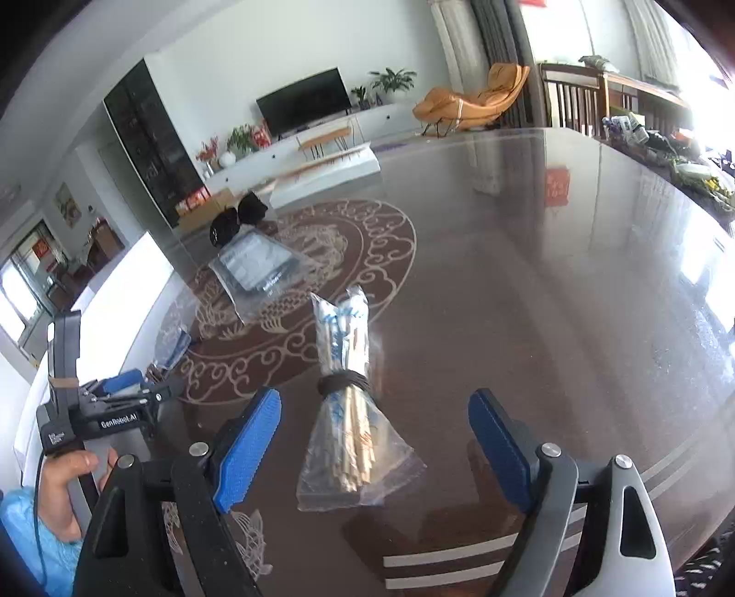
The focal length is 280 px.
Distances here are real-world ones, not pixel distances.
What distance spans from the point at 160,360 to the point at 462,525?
0.345 metres

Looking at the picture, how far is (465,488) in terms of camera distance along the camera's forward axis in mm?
118

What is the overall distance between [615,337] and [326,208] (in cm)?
38.4

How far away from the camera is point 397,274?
0.243 metres

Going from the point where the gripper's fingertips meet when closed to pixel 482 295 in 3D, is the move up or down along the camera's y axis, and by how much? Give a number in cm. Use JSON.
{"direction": "up", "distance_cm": 5.1}

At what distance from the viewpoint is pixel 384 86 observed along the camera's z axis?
2050 millimetres

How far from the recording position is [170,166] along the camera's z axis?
7.692 ft

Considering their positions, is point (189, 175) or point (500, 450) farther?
point (189, 175)

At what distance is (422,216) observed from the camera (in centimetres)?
29.8

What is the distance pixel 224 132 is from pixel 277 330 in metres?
3.234

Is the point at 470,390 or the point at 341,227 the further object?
the point at 341,227

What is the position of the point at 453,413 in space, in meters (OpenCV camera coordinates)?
(0.046, 0.055, 0.148)

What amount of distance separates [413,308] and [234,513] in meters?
0.195

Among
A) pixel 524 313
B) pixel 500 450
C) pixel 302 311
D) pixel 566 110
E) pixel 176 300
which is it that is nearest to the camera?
pixel 500 450

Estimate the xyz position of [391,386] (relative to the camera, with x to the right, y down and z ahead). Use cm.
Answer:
(1.2, 4.4, 17.2)

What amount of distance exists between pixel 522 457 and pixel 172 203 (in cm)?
387.1

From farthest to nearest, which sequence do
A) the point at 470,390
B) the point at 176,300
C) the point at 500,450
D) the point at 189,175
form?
the point at 189,175 > the point at 176,300 > the point at 470,390 > the point at 500,450

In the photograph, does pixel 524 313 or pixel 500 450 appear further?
pixel 524 313

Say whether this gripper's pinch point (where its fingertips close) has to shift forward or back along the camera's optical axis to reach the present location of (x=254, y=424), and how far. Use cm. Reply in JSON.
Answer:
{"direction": "back", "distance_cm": 4.1}

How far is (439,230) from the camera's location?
27.1 cm

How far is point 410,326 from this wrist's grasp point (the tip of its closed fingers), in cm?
8.1

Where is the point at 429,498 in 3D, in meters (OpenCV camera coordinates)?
(0.029, 0.093, 0.120)

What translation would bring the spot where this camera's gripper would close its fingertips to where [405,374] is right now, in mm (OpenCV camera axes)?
(20, 1, 46)

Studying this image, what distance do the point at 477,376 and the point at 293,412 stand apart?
0.399 feet

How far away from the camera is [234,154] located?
2.459 m

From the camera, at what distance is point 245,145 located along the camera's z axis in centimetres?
240.4

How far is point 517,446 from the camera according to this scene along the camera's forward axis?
0.224ft
